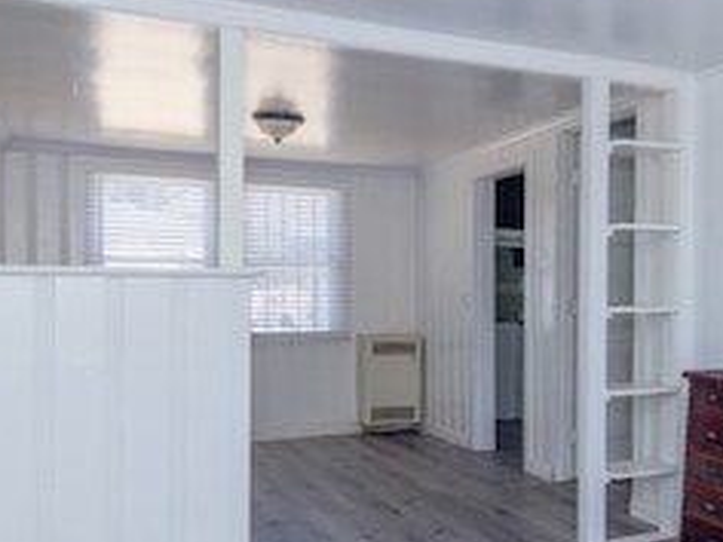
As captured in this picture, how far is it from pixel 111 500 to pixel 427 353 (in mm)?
4044

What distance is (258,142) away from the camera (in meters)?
6.07

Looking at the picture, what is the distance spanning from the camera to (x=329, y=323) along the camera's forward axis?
272 inches

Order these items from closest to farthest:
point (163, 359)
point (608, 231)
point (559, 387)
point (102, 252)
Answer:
point (163, 359)
point (608, 231)
point (559, 387)
point (102, 252)

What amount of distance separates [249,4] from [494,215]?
3259mm

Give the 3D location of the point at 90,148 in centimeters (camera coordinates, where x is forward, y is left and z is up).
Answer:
(636, 173, 81)

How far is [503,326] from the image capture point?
683cm

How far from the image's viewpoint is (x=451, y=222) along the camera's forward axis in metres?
6.39

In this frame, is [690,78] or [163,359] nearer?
[163,359]

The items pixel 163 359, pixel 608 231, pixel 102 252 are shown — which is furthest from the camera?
pixel 102 252

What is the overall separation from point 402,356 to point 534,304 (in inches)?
69.4

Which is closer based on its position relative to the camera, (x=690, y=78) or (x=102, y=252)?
(x=690, y=78)

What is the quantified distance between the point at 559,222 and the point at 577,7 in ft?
7.04

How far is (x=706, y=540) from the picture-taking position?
3.20 meters

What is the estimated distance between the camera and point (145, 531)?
305 centimetres

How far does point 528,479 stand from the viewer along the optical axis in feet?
16.7

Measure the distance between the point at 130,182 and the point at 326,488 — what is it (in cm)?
271

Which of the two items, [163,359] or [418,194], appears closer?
[163,359]

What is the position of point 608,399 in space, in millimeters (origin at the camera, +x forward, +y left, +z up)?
(3882, -1195, -620)

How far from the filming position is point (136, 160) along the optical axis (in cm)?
648

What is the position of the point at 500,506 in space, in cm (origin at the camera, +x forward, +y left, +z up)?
(446, -77, -128)

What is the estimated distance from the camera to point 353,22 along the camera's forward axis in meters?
3.29

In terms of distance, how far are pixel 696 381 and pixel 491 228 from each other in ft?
9.44
